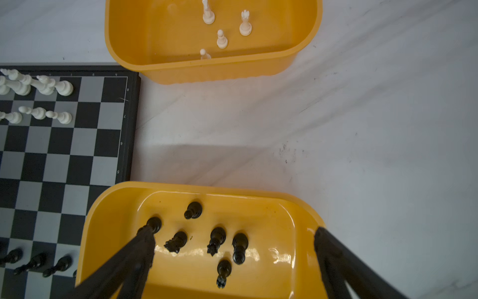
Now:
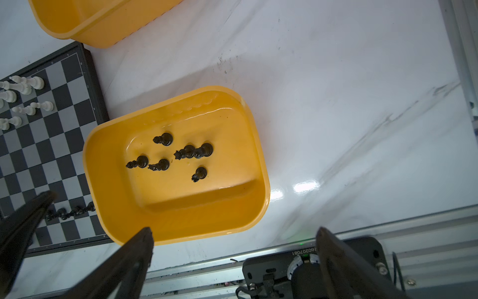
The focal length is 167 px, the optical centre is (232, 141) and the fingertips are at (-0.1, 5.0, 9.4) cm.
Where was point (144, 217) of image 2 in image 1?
out of view
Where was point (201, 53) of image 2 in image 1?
[264, 132]
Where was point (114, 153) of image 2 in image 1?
[125, 206]
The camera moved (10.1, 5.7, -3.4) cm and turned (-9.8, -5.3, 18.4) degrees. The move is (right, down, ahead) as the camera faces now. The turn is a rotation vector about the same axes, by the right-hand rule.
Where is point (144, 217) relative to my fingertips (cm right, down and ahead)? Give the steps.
In image 1: out of view, so can't triangulate
Depth ≈ 27.6 cm
Right of the camera ≈ -14.7 cm
Down from the camera ≈ 11.8 cm
From the fingertips = (right, down, depth) − fingertips = (-14.7, 11.8, 27.6) − (-0.1, 5.0, 9.4) = (-14.6, 6.8, 18.2) cm
Would the fingertips close on that exact spot? no
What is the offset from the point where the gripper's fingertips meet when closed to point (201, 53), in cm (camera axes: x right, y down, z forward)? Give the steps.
In image 1: (264, 132)
Lens distortion: small
With the camera's turn undone = (264, 132) rotated by (9.8, 5.3, -18.4) degrees = (272, 90)
Disparity in x = 272 − 201 = 71 px
Pixels from centre = 272 − 232 = 40 px
Depth = (focal length × move right − pixels from centre × move ahead) ÷ disparity = (167 × 10.1 − 40 × (-3.4)) ÷ 71 = (1686.7 − (-136)) ÷ 71 = 1822.7 ÷ 71 = 25.7 cm
Right of the camera ≈ -4.9 cm
Down from the camera ≈ -12.6 cm
From the fingertips = (right, down, depth) − fingertips = (-4.9, -12.6, 25.7) − (-0.1, 5.0, 9.4) = (-4.8, -17.6, 16.3) cm
Would the fingertips close on that exact spot? no
